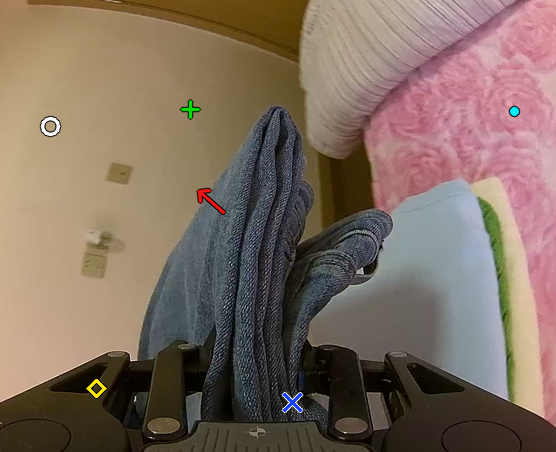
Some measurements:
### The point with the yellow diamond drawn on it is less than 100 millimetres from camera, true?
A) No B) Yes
B

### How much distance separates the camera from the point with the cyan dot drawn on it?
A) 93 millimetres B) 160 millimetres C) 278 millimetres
C

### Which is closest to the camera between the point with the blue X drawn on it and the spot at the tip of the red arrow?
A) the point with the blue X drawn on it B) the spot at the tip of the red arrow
A

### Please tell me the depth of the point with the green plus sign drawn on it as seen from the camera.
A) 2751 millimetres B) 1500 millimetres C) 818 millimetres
B

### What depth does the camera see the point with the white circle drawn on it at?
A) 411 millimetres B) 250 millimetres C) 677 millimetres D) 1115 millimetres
D

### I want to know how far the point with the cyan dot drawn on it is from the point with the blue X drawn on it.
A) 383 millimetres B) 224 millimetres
A

